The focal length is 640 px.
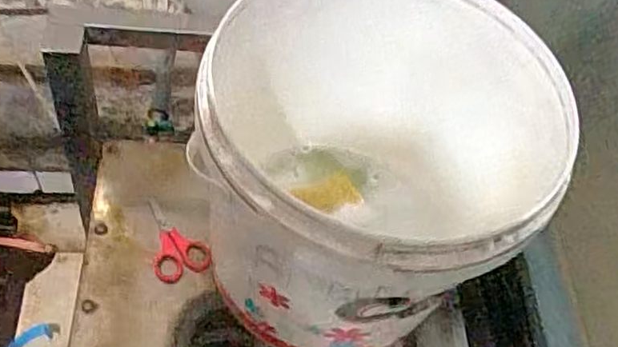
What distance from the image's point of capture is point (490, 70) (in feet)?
2.12

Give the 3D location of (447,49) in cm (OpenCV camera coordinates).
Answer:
(14.0, -12.6, 66.6)

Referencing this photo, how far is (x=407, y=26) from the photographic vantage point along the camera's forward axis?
661 mm

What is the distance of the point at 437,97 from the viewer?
0.70m

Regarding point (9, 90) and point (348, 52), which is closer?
point (348, 52)

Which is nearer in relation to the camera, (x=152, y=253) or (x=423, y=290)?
(x=423, y=290)

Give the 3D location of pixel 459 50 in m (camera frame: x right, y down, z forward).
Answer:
(0.150, -0.123, 0.659)

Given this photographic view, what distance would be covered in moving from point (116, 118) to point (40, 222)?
1.411 feet

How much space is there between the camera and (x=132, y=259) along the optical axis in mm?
730

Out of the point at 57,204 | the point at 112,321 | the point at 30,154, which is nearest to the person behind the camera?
the point at 112,321

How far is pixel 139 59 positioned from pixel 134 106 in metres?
0.13

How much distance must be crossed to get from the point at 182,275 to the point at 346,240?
13.47 inches

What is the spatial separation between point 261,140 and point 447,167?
22.5cm

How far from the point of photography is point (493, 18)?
2.025ft

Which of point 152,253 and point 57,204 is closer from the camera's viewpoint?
point 152,253

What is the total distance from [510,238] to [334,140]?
0.34m

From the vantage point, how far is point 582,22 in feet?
2.22

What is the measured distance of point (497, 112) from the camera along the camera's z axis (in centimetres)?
64.5

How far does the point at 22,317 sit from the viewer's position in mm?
1343

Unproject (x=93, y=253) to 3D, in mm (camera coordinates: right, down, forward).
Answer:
(-248, 92, 720)

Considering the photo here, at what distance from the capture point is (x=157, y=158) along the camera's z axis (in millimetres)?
817

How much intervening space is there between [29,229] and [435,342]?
1.17 meters

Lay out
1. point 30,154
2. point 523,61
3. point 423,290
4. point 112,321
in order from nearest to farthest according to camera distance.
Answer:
point 423,290 → point 523,61 → point 112,321 → point 30,154
